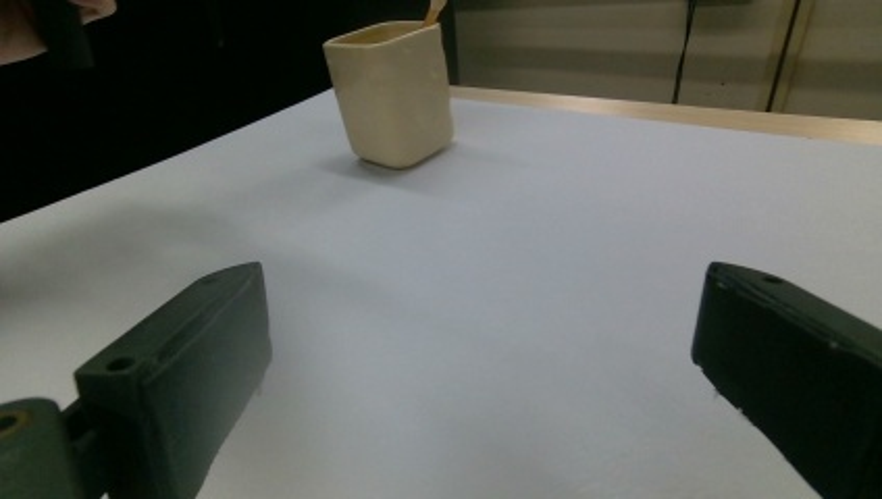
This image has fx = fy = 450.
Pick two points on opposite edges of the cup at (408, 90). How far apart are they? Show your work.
Actual size ≈ 9.9 cm
Edge pixels: (339, 110), (446, 80)
Size in the image = √((446 − 339)² + (110 − 80)²) = 111 px
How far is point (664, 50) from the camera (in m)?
1.306
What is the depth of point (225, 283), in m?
0.079
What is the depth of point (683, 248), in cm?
26.4
